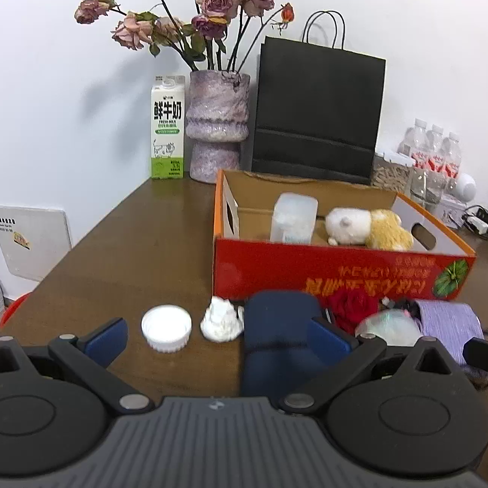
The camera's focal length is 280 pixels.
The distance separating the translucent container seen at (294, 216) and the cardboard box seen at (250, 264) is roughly 3 inches.
